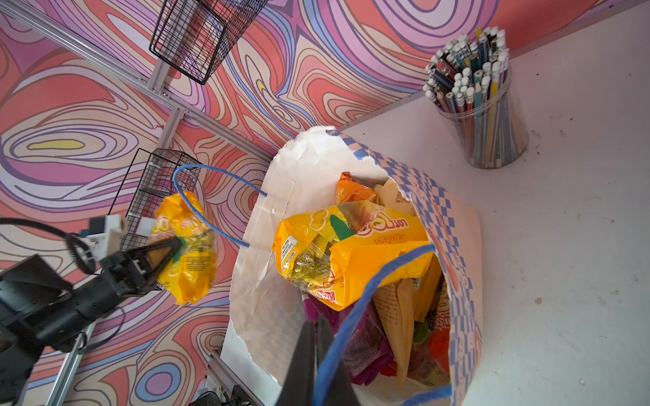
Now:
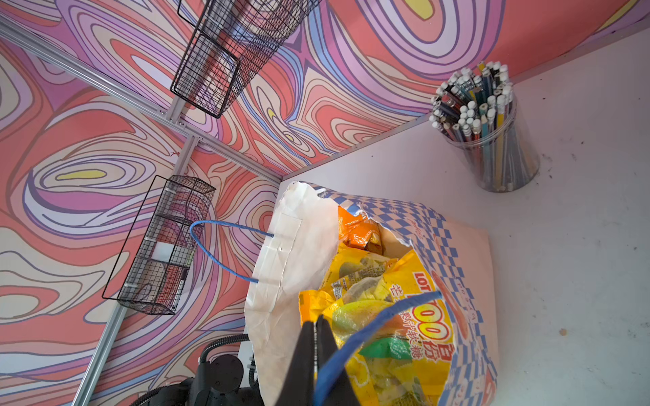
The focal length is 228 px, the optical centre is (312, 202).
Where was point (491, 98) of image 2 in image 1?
[486, 65]
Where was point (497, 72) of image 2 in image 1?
[494, 38]
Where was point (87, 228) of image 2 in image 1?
[66, 202]
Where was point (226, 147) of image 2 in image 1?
[214, 122]
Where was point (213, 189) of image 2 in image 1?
[200, 164]
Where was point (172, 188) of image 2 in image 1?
[156, 163]
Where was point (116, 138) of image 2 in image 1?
[93, 107]
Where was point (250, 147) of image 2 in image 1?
[239, 123]
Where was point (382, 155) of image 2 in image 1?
[374, 133]
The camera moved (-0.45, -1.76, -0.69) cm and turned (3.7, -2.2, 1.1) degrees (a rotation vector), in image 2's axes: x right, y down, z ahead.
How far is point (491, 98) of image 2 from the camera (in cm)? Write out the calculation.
Match in image 1: (486, 65)
Lens distortion: small, but non-square pixels can throw off triangulation
Depth by eye ≈ 25.0 cm
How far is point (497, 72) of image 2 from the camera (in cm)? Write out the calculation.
Match in image 1: (494, 38)
Lens distortion: small, but non-square pixels can throw off triangulation
Depth by eye ≈ 25.9 cm
